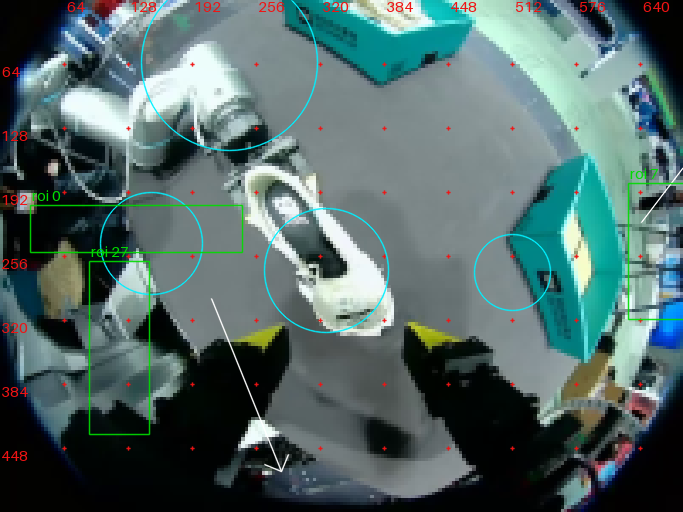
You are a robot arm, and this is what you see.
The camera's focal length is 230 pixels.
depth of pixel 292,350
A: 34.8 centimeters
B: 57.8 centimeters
A
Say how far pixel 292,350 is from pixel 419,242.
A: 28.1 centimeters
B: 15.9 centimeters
A
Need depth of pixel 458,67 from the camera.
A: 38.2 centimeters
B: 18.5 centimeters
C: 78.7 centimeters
A
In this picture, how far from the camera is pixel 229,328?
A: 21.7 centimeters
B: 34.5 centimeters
B
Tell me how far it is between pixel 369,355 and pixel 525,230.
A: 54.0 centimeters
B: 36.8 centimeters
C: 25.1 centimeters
B
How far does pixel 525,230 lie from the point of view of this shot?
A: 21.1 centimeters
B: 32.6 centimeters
B
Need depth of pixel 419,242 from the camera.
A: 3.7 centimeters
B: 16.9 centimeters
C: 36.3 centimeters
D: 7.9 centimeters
C
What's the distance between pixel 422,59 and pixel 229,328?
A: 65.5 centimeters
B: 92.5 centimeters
A
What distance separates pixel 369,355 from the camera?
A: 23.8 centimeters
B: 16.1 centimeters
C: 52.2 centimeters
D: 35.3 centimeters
D
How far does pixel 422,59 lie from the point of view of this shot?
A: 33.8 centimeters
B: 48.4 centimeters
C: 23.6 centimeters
A
